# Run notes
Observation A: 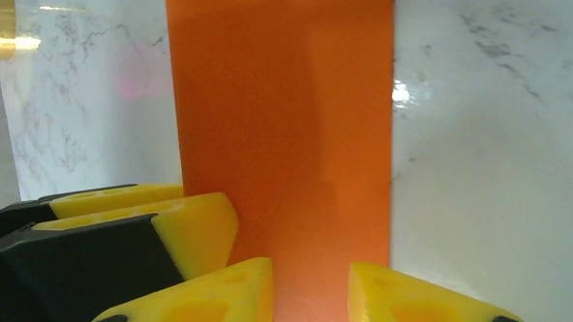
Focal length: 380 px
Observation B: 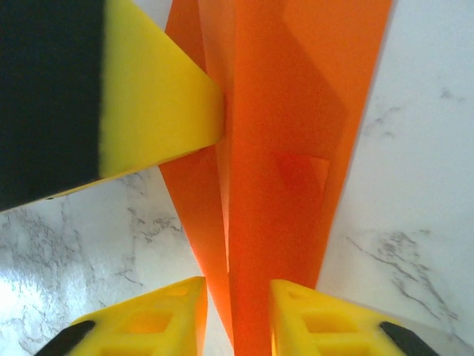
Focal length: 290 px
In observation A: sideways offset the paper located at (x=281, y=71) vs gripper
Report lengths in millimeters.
left 11 mm
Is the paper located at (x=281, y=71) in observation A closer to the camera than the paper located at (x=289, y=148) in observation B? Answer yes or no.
no
